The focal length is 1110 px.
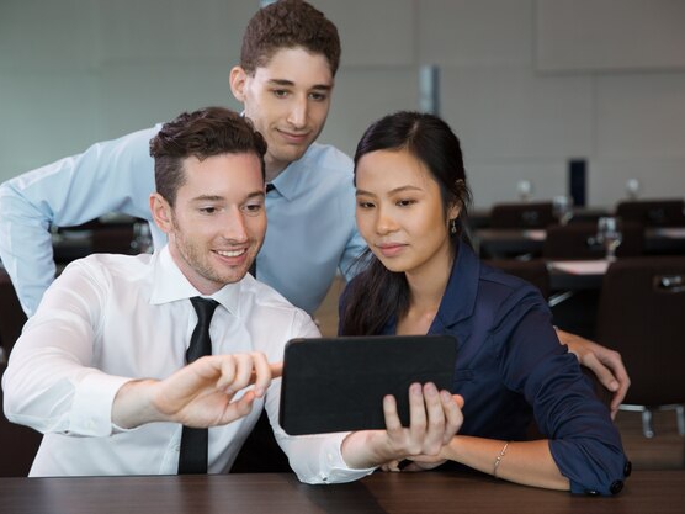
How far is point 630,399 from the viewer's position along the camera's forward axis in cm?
376

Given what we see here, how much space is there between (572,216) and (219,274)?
564cm

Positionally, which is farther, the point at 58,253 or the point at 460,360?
the point at 58,253

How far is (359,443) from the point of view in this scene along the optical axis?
1716 mm

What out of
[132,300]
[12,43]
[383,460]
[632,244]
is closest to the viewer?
[383,460]

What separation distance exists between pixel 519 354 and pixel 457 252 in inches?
11.3

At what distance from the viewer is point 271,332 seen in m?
2.18

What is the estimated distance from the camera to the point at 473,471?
6.33 ft

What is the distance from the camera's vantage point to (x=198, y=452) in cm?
199

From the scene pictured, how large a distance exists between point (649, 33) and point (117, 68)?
172 inches

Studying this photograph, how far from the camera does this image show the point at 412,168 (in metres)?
2.20

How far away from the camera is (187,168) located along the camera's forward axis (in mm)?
2053

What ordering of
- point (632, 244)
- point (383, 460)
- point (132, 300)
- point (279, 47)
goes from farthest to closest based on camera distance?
point (632, 244), point (279, 47), point (132, 300), point (383, 460)

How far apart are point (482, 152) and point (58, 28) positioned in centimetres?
361

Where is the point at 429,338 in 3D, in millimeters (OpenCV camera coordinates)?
(118, 110, 1504)

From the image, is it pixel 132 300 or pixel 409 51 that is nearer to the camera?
pixel 132 300

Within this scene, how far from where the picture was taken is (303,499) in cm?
169

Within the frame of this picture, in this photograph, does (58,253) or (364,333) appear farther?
(58,253)

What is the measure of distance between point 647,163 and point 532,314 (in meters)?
7.57

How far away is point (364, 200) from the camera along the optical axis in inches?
86.7

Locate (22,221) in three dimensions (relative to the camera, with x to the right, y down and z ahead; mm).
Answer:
(-796, -89, 2752)

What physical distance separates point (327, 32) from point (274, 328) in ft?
2.50

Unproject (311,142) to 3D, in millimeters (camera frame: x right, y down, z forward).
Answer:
(-73, -267, 2574)
